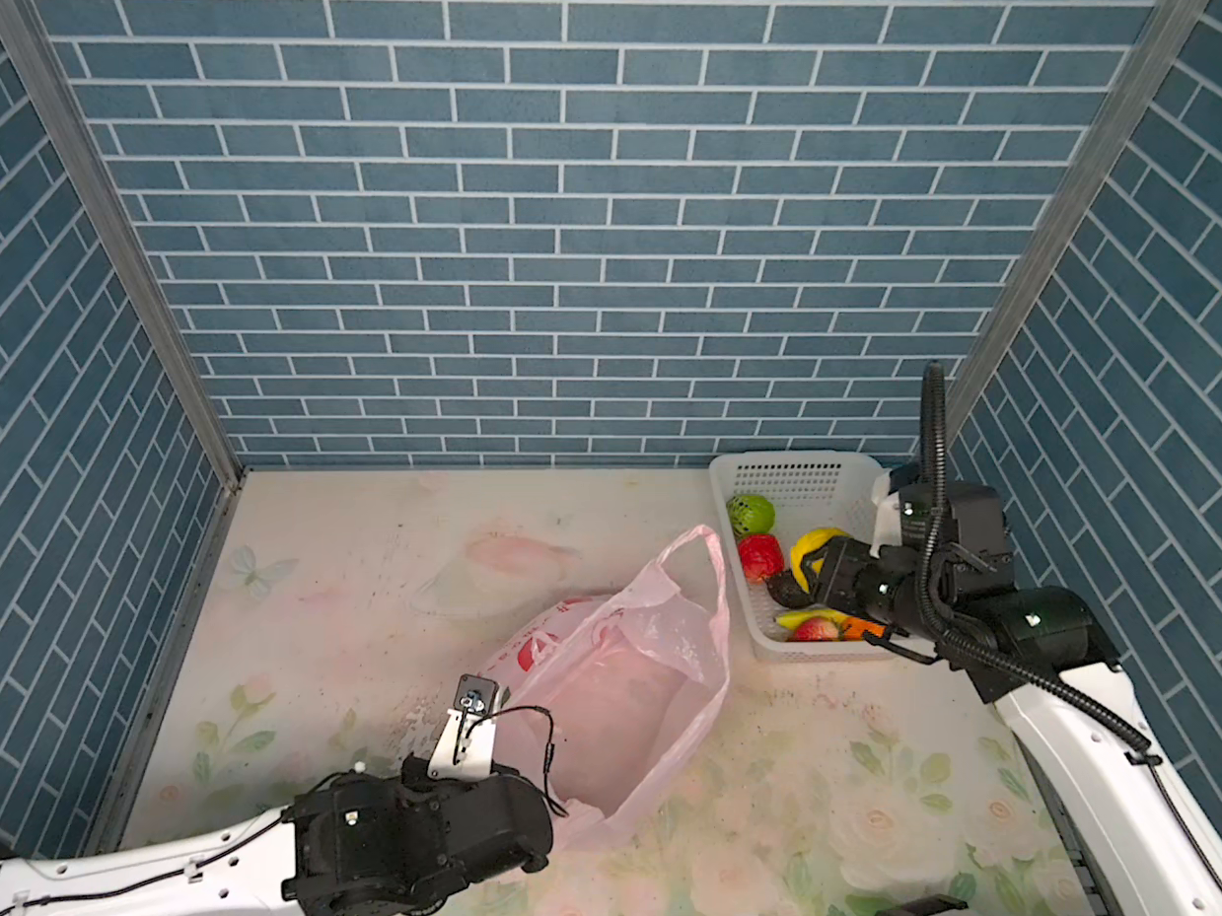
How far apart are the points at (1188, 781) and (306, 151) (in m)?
1.21
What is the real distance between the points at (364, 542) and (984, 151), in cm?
98.7
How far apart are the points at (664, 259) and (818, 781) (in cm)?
71.1
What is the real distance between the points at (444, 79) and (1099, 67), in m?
0.73
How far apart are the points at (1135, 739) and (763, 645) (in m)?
0.49
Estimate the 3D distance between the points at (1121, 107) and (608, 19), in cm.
58.8
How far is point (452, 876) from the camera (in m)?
0.51
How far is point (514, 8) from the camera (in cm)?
76.2
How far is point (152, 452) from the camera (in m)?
1.05
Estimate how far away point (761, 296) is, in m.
1.03
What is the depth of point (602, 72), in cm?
80.8
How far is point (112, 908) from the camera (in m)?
0.43
